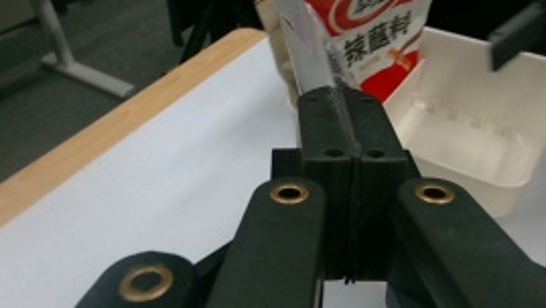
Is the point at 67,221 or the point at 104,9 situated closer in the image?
the point at 67,221

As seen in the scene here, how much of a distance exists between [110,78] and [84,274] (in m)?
1.55

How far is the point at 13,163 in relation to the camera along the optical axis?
1478 mm

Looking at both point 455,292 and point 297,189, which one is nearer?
point 455,292

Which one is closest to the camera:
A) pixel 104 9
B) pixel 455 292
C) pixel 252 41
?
pixel 455 292

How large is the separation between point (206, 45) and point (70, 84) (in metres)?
0.61

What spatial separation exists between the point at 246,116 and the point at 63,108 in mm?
1409

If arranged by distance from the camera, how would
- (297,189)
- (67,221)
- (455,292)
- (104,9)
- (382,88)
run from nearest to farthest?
(455,292) < (297,189) < (67,221) < (382,88) < (104,9)

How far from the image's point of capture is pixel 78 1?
2359 mm

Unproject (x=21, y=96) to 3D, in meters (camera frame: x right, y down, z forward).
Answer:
(-0.961, -0.223, 1.757)

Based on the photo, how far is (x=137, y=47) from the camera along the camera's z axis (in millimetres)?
2017

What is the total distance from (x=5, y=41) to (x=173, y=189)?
2105 mm

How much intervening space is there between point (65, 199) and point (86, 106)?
4.577 ft

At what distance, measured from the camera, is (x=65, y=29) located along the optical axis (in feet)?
7.14

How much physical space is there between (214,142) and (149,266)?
0.40m

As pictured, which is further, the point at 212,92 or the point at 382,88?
the point at 212,92

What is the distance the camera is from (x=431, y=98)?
466 mm

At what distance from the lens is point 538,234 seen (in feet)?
1.16

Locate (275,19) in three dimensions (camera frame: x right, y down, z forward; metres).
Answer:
(0.002, -0.108, 0.353)

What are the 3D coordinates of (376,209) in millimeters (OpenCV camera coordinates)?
(20, 11, 85)

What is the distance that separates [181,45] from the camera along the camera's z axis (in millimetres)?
1654

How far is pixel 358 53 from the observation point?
393 mm

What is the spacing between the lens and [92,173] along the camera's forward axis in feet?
1.43
